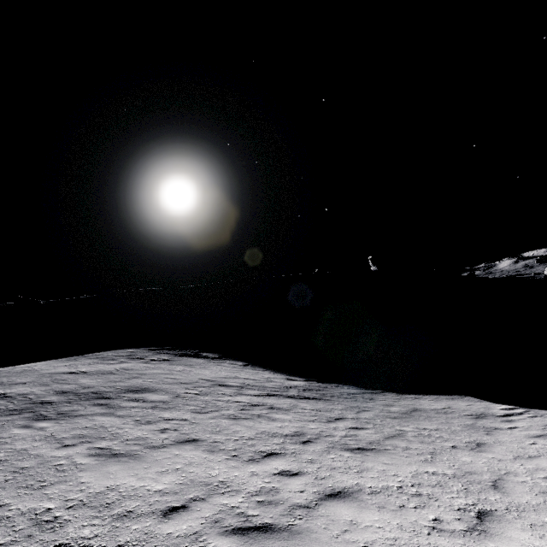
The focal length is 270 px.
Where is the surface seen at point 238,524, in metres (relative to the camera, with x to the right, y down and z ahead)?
(-0.52, 3.67, 4.00)

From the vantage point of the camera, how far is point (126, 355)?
23.1 m

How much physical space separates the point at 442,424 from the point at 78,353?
44868mm

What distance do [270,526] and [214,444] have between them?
355 centimetres

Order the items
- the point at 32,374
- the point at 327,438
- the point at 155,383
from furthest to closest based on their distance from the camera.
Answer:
1. the point at 32,374
2. the point at 155,383
3. the point at 327,438

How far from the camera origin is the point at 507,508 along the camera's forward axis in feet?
15.0

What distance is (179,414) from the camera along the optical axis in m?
9.63

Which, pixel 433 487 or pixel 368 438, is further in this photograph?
pixel 368 438

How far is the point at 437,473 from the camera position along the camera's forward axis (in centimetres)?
589

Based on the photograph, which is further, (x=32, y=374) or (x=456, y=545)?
(x=32, y=374)

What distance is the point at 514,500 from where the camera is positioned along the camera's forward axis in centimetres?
485

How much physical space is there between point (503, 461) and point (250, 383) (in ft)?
38.1

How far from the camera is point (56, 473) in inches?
207

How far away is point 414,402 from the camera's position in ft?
42.5

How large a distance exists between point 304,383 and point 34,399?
12.7 meters

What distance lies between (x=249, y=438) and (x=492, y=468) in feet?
19.0

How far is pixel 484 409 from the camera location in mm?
11594

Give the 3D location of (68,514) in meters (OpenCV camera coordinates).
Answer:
(-3.08, 3.62, 4.11)

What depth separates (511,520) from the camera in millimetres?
4246

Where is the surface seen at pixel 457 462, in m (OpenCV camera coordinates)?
(4.33, 4.45, 6.43)

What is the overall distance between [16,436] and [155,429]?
3329 millimetres

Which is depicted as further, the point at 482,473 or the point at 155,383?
the point at 155,383

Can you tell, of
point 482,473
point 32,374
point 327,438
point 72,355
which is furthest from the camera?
point 72,355
